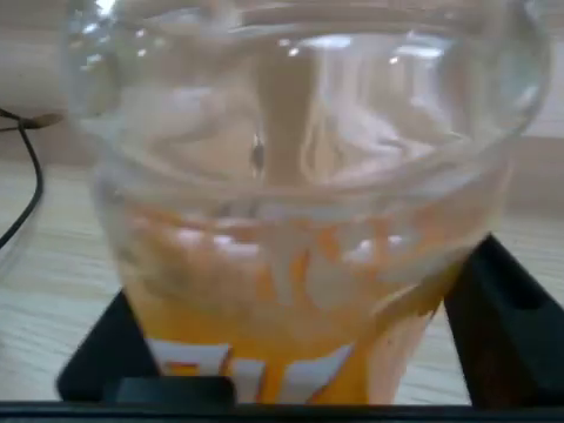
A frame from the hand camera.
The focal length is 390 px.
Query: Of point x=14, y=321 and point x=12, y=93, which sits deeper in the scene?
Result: point x=12, y=93
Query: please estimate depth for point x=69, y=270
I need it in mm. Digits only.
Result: 259
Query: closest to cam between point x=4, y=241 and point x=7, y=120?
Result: point x=4, y=241
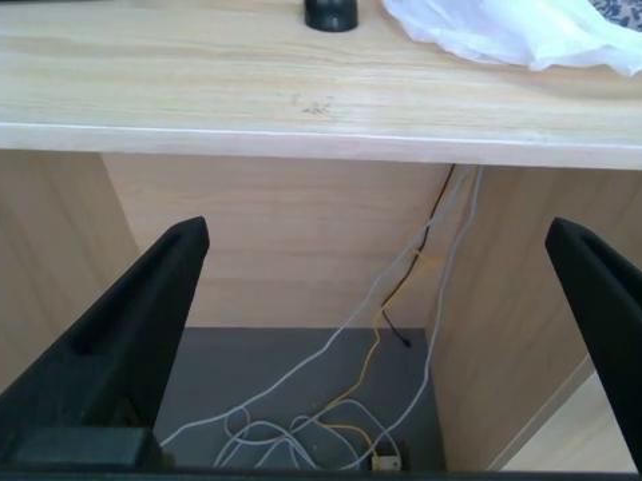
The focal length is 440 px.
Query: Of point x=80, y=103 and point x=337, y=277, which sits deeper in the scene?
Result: point x=337, y=277
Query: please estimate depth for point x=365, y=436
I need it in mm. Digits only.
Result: 935
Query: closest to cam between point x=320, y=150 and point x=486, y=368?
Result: point x=320, y=150
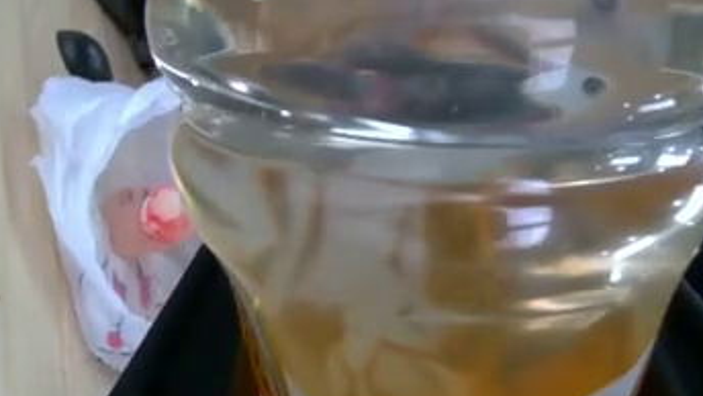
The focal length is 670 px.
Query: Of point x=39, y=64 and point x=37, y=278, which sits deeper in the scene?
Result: point x=39, y=64
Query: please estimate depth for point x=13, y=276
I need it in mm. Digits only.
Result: 406
